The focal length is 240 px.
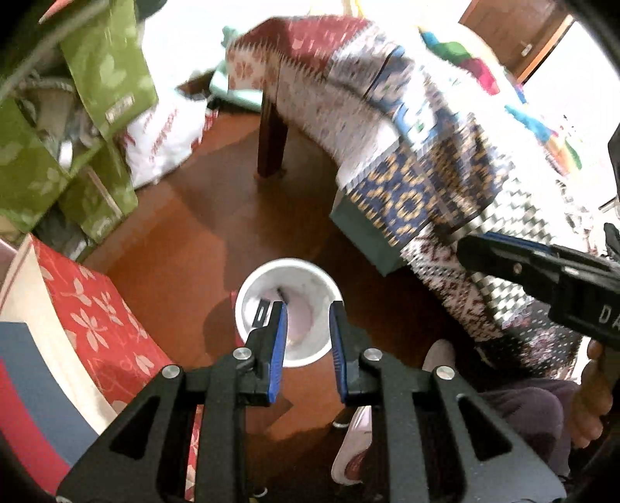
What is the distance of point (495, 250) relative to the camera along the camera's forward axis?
0.295 feet

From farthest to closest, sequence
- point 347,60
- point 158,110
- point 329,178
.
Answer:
point 329,178 → point 158,110 → point 347,60

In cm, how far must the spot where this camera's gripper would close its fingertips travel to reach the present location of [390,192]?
22.2

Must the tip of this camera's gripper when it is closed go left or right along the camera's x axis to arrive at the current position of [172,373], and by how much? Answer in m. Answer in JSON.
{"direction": "left", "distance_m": 0.047}

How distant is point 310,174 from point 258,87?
358 millimetres

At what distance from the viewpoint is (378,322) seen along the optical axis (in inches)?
23.91

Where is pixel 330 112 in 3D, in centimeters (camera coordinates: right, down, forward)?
(3.0, -20.6, 31.5)

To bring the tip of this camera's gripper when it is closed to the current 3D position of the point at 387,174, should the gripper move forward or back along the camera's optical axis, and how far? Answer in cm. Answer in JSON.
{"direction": "forward", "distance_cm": 15.2}

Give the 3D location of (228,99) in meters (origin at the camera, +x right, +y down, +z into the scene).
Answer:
(-0.292, -0.531, 0.686)

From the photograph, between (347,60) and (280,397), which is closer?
(347,60)

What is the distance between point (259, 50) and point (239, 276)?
505 millimetres

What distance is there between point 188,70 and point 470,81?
95.0 centimetres

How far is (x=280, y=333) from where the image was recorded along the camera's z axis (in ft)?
0.32

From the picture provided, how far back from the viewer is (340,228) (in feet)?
2.19

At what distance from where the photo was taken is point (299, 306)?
537mm

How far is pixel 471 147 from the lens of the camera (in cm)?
24.9

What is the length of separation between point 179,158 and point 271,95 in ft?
1.36

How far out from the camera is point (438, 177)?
11.24 inches

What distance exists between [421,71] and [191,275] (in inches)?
24.57

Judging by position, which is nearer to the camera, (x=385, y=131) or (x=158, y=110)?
(x=385, y=131)

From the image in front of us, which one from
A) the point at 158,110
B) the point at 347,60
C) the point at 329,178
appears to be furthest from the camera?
the point at 329,178

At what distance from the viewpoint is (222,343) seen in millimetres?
512

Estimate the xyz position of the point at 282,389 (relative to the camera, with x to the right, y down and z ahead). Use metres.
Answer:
(-0.069, 0.342, 0.504)

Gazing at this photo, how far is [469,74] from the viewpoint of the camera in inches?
13.40

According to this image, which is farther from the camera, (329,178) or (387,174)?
(329,178)

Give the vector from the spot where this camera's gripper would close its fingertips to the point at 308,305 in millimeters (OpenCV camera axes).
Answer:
(-4, 91, 392)

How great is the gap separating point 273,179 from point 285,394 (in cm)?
59.6
